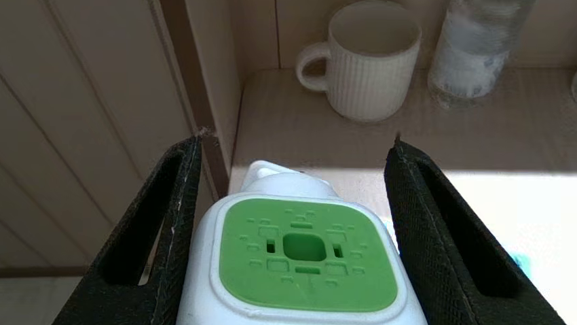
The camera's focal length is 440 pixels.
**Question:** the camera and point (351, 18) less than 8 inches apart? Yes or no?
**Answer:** no

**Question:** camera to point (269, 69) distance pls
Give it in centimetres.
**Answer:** 54.1 centimetres

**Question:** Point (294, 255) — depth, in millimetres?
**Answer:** 104 millimetres

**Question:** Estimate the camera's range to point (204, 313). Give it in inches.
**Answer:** 3.3 inches

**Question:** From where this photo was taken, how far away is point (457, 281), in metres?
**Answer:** 0.089 metres

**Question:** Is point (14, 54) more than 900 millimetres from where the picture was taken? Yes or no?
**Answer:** no

